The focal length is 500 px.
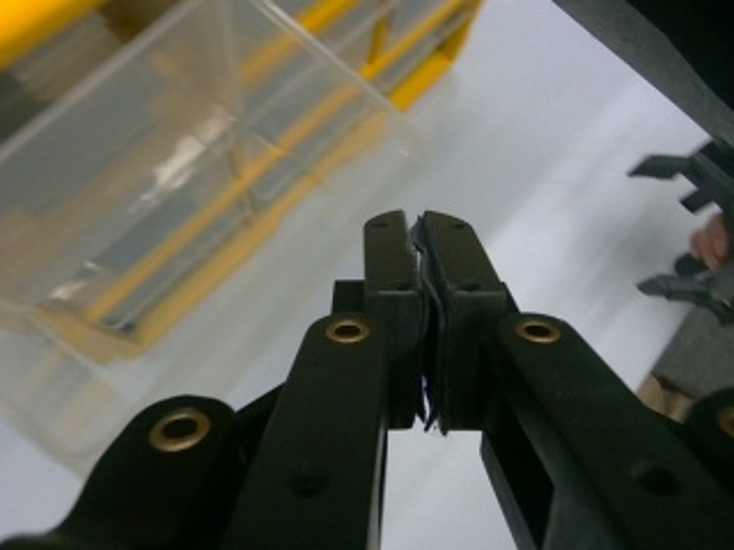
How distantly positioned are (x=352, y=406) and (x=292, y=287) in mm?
361

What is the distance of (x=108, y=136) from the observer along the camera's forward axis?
15.7cm

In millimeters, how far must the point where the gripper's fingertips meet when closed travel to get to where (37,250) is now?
140

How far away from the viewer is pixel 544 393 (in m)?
0.063

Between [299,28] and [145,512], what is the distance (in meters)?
0.139

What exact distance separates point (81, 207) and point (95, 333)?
150mm

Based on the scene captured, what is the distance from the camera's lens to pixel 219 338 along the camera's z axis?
40.1 cm

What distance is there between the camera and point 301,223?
0.432m

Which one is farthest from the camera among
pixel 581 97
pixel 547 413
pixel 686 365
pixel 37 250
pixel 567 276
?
pixel 686 365

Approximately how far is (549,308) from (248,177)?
0.949 feet

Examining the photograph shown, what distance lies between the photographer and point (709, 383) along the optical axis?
44.68 inches

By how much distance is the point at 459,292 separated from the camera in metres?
0.086

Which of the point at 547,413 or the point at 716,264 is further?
the point at 716,264

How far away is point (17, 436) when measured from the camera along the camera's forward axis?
0.365 metres

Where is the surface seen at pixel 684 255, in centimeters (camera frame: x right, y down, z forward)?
(28.2, -1.7, 43.0)

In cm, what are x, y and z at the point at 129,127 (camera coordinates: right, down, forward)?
(-7.8, -4.8, 16.3)

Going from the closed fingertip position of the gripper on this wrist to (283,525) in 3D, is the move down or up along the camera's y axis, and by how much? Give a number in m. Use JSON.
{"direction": "down", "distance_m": 0.017}

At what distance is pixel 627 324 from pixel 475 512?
21.9 cm

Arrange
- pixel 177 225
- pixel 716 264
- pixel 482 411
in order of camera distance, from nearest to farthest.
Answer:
pixel 482 411 < pixel 177 225 < pixel 716 264

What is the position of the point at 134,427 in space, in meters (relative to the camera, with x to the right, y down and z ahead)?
(-0.028, 0.019, 0.061)

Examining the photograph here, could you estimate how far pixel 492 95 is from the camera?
489mm

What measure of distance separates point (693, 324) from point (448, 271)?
1322 millimetres

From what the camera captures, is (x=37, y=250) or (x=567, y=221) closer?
(x=37, y=250)

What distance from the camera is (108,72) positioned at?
137 mm

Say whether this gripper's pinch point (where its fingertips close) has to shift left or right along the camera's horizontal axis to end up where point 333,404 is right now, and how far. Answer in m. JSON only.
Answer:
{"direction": "left", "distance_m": 0.018}

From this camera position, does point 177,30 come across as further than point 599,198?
No

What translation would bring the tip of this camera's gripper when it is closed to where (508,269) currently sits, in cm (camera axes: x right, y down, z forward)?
(11.5, -1.2, 33.8)
